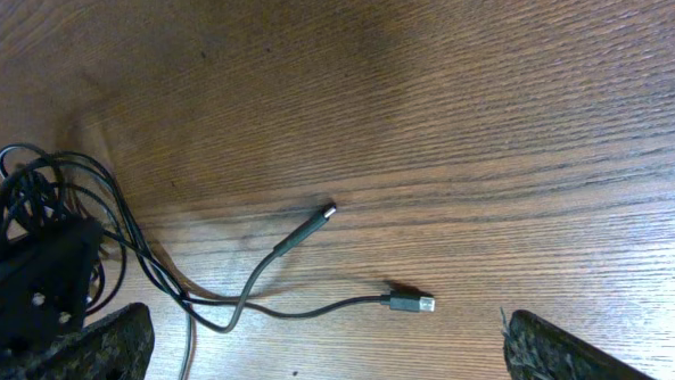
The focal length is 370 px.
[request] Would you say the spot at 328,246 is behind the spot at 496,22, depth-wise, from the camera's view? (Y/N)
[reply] Y.
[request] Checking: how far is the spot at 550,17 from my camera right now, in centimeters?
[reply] Around 13.5 cm.
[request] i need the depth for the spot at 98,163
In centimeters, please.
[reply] Around 26.0 cm.
